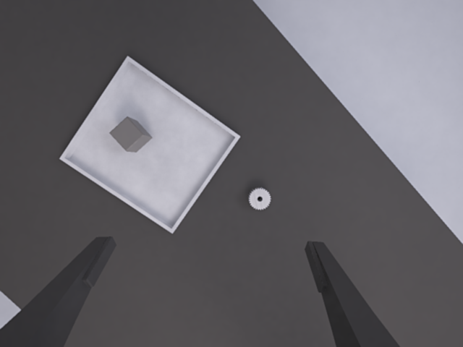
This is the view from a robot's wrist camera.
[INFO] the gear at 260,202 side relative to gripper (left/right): right
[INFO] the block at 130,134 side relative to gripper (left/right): left
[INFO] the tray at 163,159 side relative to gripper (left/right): left
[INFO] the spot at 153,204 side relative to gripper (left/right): left
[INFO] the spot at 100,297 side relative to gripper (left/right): left
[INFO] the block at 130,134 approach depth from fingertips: 7 inches
